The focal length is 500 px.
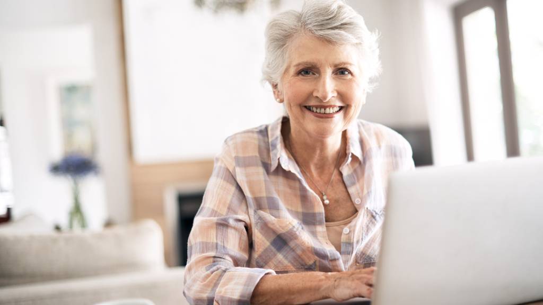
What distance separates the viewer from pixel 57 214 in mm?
5977

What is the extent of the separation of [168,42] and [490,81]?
2575 mm

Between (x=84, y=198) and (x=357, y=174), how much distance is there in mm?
5424

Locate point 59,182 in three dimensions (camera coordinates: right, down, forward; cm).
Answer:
(-252, 36, 594)

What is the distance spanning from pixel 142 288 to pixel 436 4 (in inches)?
130

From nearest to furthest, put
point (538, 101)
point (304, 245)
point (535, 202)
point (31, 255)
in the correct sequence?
point (535, 202), point (304, 245), point (31, 255), point (538, 101)

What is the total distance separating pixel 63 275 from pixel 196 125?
9.40 ft

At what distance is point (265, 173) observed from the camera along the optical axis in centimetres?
117

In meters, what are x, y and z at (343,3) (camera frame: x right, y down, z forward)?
(0.17, -0.35, 1.17)

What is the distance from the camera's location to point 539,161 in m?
0.76

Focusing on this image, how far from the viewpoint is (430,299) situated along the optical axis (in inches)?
29.0

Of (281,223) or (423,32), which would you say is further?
(423,32)

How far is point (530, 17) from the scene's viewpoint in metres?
3.14

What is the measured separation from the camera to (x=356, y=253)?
3.73ft

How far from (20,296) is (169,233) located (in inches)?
110

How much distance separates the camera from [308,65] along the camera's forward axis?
3.76 ft

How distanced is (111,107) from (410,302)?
3928mm

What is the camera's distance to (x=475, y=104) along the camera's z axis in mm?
3811

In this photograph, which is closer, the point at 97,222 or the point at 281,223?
the point at 281,223

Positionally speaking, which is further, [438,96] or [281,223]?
[438,96]

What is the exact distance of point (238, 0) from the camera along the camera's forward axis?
170 inches

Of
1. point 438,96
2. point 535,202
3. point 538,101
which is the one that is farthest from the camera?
point 438,96

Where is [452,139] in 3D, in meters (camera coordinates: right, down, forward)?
(1.40, -0.10, 3.87)
